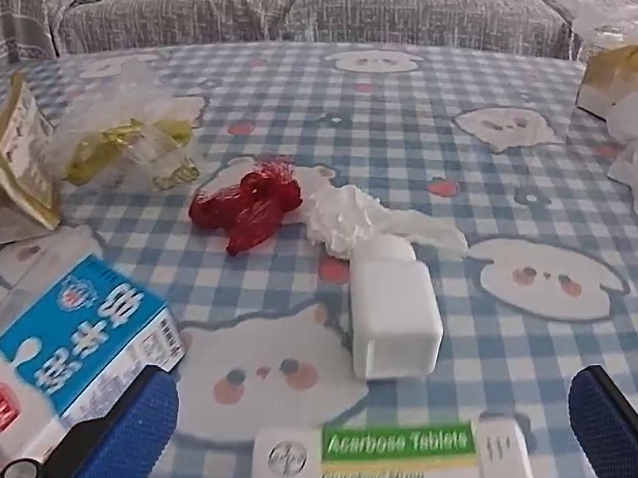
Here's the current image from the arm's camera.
Q: In a horizontally flipped copy of this photo, is the white plastic bottle at (394,316) to the right or left of the crumpled red wrapper?
A: left
Q: Would shifting the crumpled red wrapper to the left, in the camera's view, reduce its clearance from the white plastic bottle at (394,316)?
A: no
Q: In normalised coordinates running from -1 at the left edge to +1 at the right edge, is the blue-and-white milk carton at (74,348)'s horizontal coordinate negative or positive?
A: negative
Q: In a horizontally flipped print of this photo, which half, left or right, should you tell a friend to check for the part of the blue-and-white milk carton at (74,348)?
A: right
